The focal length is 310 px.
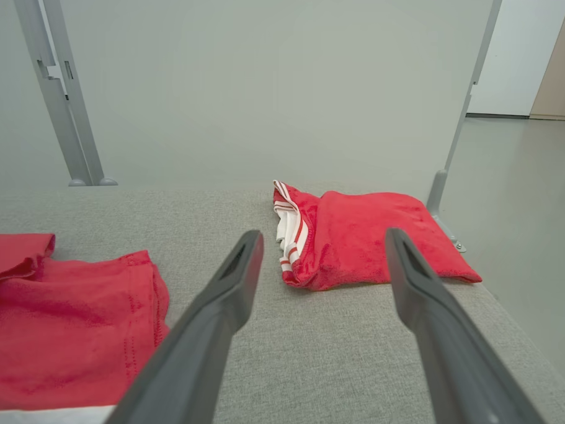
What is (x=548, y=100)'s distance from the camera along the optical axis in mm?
2847

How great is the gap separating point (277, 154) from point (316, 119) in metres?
0.135

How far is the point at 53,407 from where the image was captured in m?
0.183

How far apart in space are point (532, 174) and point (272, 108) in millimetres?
2153

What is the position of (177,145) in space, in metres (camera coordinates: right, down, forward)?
(-0.253, -0.160, 0.764)

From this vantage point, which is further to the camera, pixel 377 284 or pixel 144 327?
pixel 377 284

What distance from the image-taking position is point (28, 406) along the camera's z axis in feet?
0.587

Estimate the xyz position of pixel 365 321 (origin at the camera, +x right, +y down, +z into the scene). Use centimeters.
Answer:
(7.0, 9.3, 25.1)

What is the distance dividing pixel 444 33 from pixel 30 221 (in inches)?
35.39

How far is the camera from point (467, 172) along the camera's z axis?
1.983 m

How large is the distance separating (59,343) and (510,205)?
2034 mm

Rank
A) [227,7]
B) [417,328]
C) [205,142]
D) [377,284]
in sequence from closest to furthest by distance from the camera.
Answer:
[417,328]
[377,284]
[227,7]
[205,142]

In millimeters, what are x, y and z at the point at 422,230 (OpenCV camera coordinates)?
(162, 22, 339)

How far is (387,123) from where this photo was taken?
815 millimetres

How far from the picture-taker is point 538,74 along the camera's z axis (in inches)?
106.13

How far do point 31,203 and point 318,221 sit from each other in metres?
0.357

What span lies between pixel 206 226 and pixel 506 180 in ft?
7.180

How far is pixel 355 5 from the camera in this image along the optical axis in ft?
2.174

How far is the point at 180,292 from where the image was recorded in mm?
270

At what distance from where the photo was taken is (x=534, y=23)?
2.460 metres

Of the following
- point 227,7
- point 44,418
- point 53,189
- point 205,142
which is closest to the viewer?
point 44,418

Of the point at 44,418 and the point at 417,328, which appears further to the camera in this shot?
the point at 44,418

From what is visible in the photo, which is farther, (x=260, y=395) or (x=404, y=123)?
(x=404, y=123)
